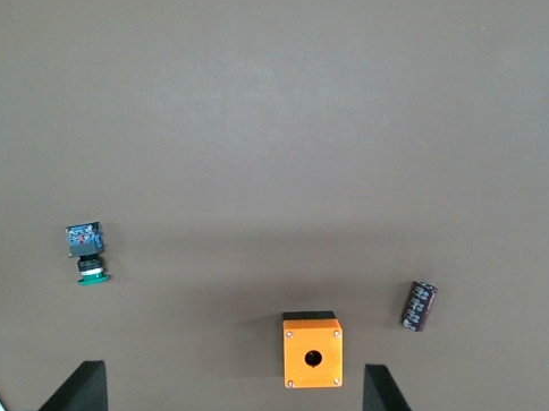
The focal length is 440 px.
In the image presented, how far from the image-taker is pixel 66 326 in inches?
23.39

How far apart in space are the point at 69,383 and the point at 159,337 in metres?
0.50

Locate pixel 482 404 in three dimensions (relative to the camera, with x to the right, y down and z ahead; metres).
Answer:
(0.298, 0.286, 0.620)

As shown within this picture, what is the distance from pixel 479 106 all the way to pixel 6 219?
64.0 cm

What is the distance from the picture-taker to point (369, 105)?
57.0 centimetres

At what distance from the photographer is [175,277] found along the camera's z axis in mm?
590

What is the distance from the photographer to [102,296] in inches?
23.26

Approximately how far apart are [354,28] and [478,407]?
55.0cm

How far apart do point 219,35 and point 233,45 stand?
0.02m

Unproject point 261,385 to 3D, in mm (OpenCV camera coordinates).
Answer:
(-19, 254, 610)

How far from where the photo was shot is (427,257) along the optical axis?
594mm

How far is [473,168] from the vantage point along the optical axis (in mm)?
581

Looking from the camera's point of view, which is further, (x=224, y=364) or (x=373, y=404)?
(x=224, y=364)

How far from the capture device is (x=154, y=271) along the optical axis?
589mm

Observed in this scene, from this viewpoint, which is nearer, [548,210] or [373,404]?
[373,404]

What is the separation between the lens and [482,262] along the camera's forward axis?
59.6 cm

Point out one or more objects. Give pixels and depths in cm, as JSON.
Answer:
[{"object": "small dark cylinder", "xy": [419, 305], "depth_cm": 57.8}, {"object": "orange box", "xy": [312, 351], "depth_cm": 55.8}, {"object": "green-capped button", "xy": [85, 254], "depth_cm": 55.5}]

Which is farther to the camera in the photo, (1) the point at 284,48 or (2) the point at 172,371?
(2) the point at 172,371
